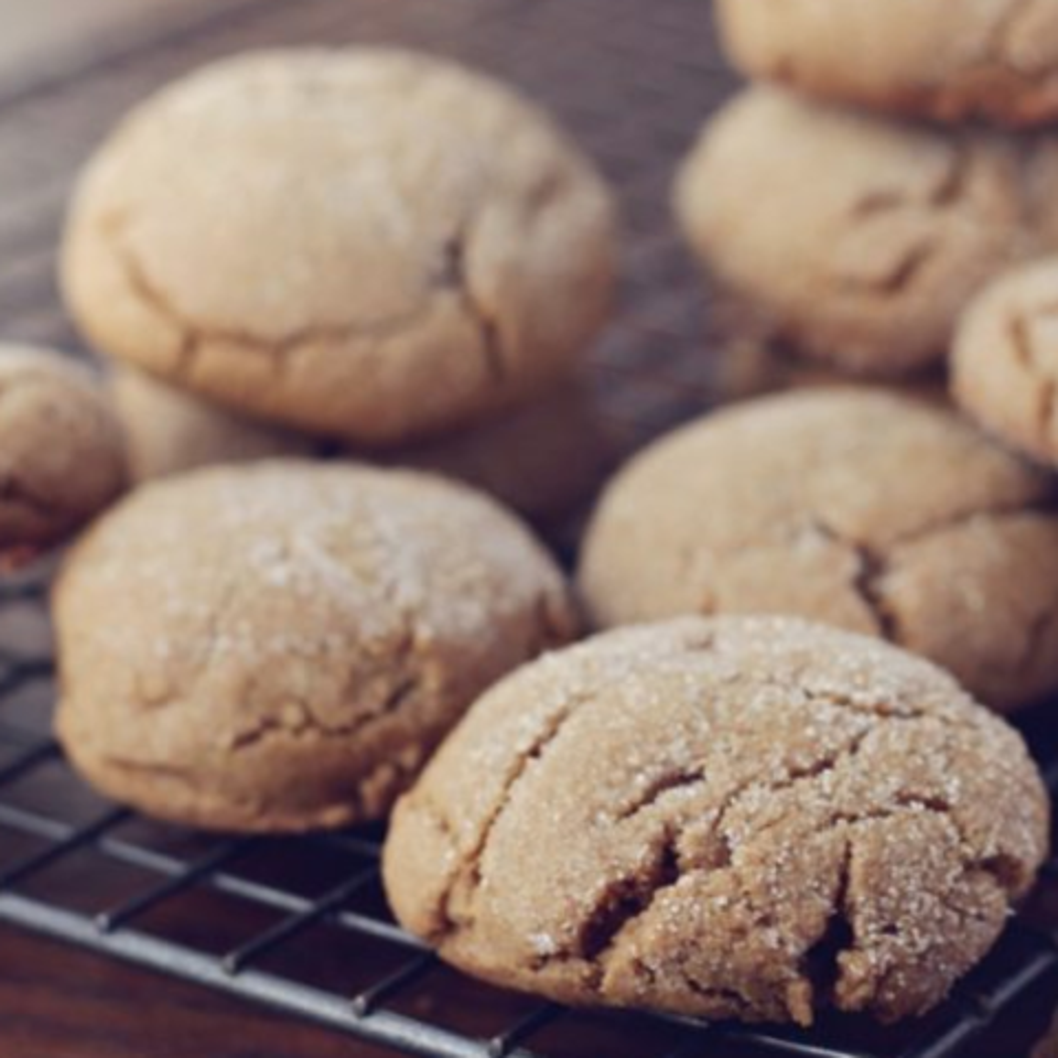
> What's the grasp width for the stack of cookie at (347,272)? In millimeters, please. Reply in plain English.
Around 64 mm across.
> Which is at less depth: the stack of cookie at (347,272) or the tea cookie at (721,823)? Reply in plain English.
The tea cookie, by the look of it.
> Looking at this picture, how long is the tea cookie at (721,823)? In millimeters, please. Reply in plain English.
Roughly 62 mm at its longest.
